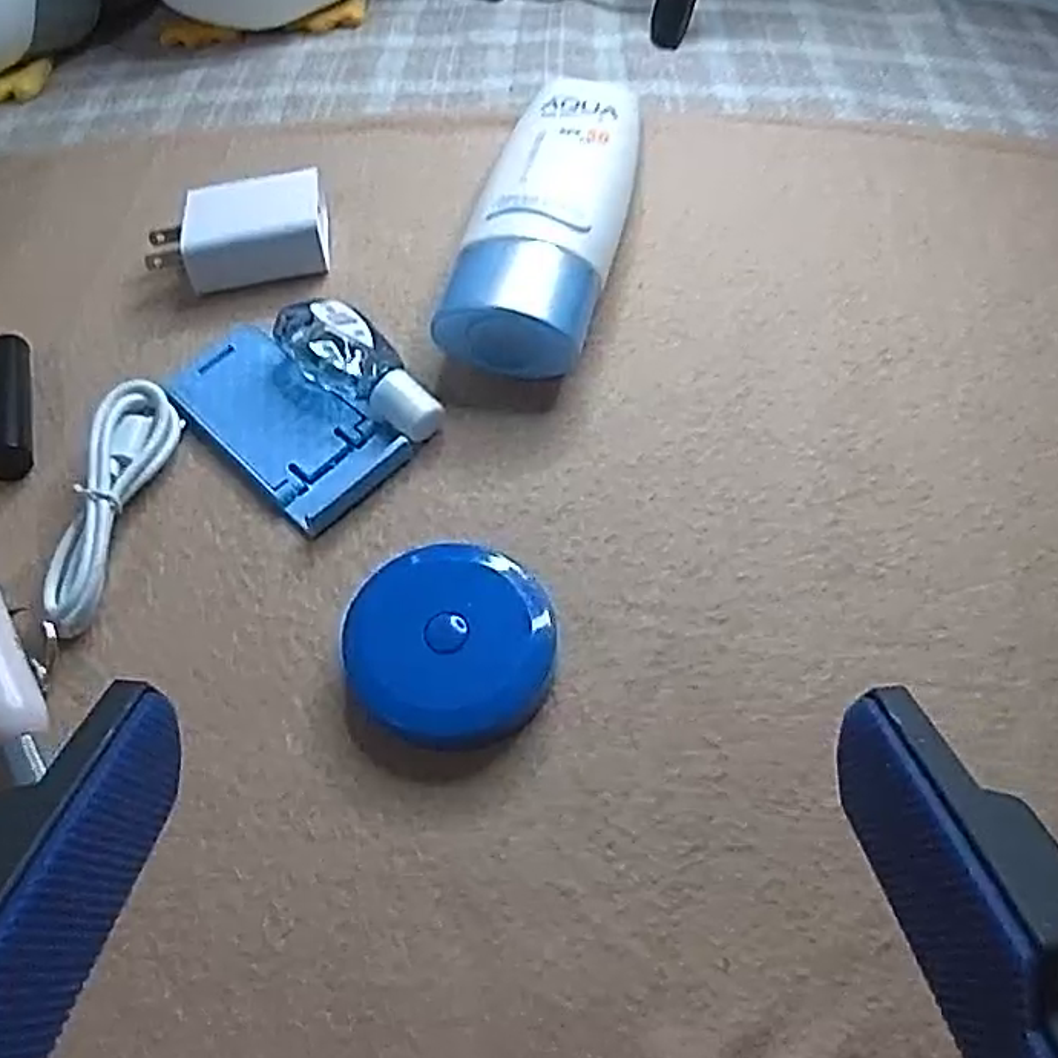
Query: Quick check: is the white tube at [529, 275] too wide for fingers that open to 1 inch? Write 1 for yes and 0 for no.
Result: 1
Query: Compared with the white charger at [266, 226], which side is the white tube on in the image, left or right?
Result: right
